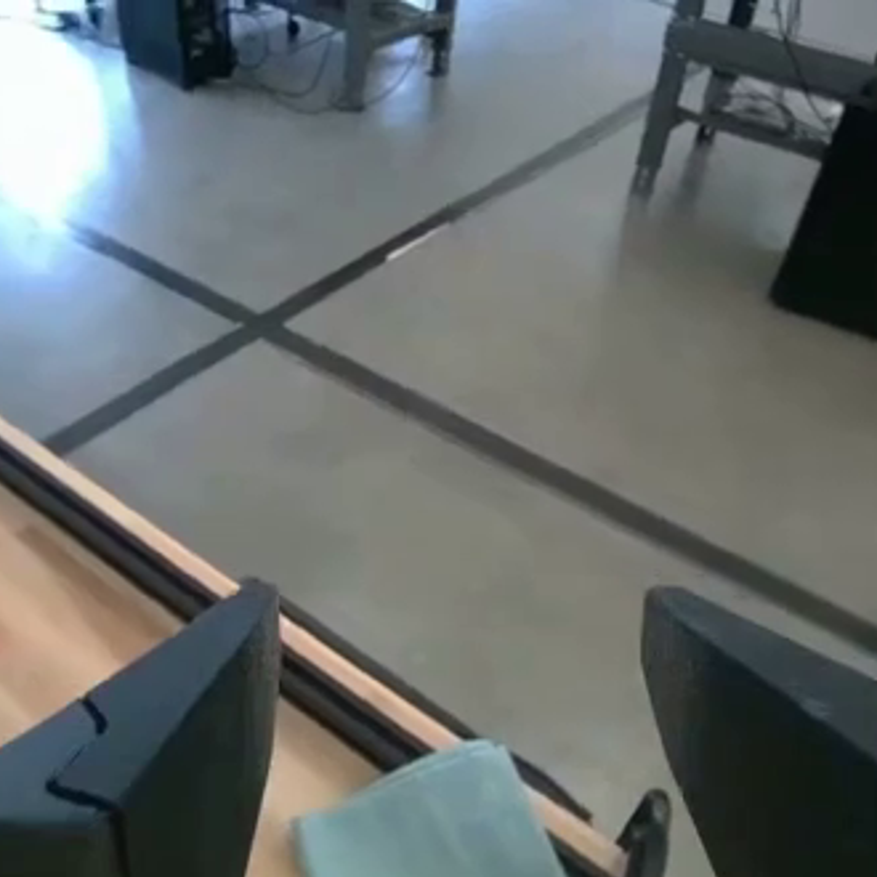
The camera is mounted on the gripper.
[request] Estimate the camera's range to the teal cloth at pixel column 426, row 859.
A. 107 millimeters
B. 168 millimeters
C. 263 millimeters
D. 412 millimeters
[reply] D
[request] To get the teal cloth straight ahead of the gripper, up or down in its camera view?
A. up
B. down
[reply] B
